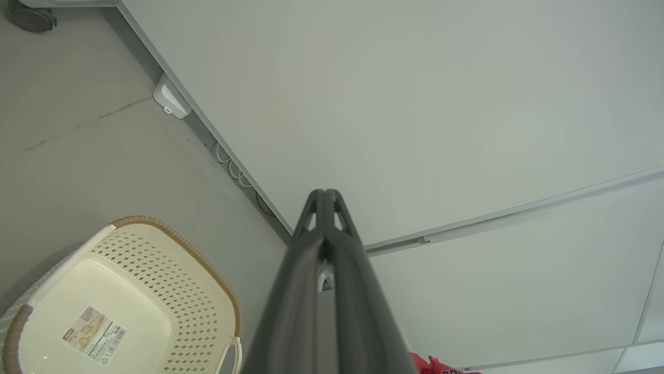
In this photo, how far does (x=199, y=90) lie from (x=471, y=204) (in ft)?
2.744

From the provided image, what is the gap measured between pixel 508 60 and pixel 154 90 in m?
0.855

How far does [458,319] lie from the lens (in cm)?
115.6

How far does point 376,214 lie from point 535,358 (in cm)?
140.2

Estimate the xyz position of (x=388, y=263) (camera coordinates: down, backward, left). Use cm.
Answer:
(32.1, -97.1, -22.4)

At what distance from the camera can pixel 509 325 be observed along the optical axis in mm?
1153

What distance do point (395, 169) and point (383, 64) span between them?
0.285m

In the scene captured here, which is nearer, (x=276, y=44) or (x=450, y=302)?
(x=276, y=44)

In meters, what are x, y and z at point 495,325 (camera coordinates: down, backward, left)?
(0.689, -1.160, -0.780)

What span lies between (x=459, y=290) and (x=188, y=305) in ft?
3.282

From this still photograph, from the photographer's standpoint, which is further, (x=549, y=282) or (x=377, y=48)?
(x=549, y=282)

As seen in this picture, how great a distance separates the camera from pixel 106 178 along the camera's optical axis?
1.537ft

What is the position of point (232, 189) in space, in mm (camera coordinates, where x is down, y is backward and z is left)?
(32, -797, 311)

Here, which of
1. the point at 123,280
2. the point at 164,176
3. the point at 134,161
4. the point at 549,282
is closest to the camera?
the point at 123,280

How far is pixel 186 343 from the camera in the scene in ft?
1.499

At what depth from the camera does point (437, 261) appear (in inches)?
37.04

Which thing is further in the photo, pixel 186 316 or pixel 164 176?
pixel 164 176

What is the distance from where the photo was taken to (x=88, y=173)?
444mm

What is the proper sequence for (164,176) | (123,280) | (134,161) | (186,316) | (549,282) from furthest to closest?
(549,282) → (164,176) → (134,161) → (186,316) → (123,280)

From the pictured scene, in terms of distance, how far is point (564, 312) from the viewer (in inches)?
41.81

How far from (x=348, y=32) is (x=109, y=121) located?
0.535 metres

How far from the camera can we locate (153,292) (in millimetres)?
456

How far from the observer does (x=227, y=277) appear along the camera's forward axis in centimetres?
66.5
